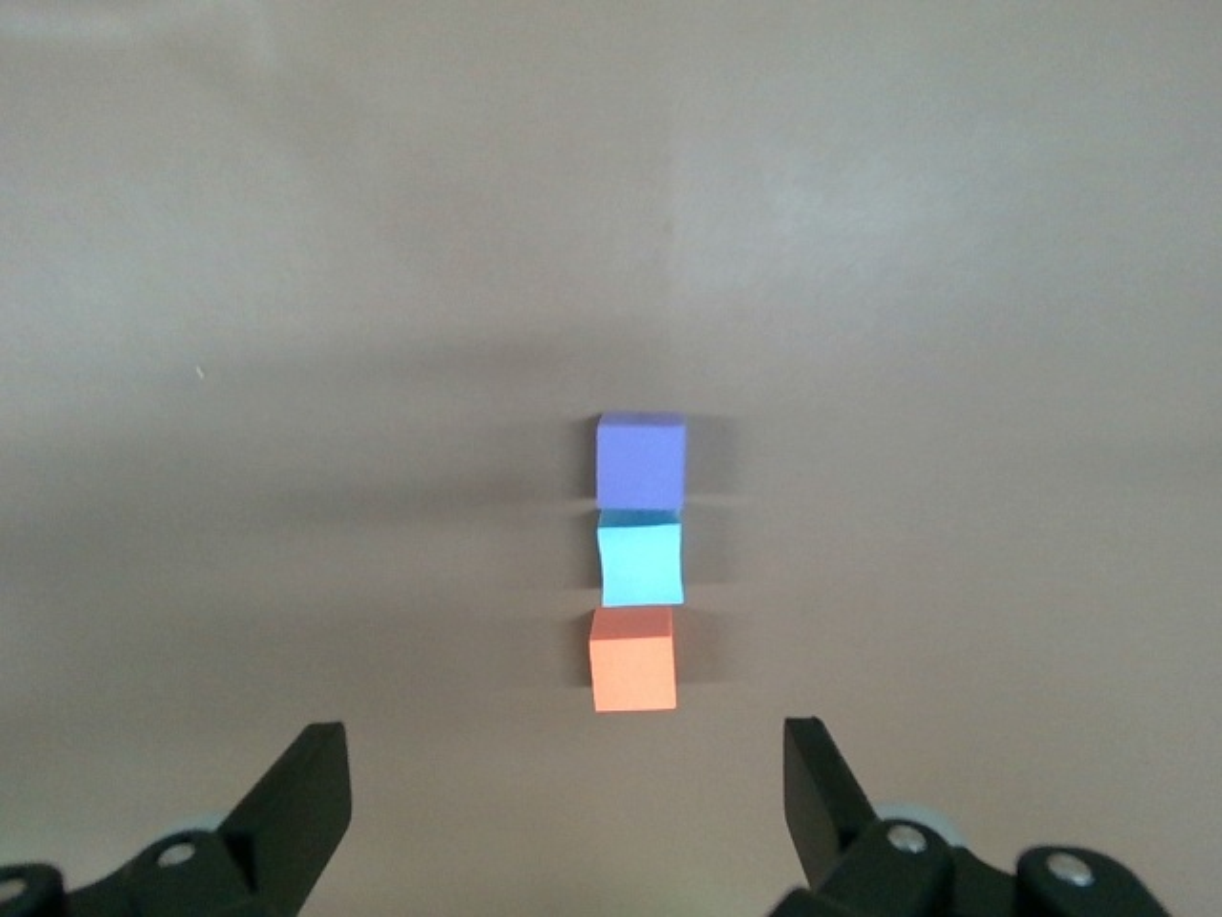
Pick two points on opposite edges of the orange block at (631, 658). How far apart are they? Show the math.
Physical span ≈ 6.1 cm
Edges: (590, 661), (672, 657)
Apparent span = √((672 − 590)² + (661 − 657)²) = 82 px
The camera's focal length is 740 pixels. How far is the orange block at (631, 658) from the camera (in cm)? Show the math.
Distance from the camera = focal length × physical span / apparent span = 740 × 6.1 / 82 = 55.0 cm
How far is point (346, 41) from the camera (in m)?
0.51
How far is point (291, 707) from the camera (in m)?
0.65
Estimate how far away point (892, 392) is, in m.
0.55
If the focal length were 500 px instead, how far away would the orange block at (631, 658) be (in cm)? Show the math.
Distance from the camera = focal length × physical span / apparent span = 500 × 6.1 / 82 = 37.2 cm
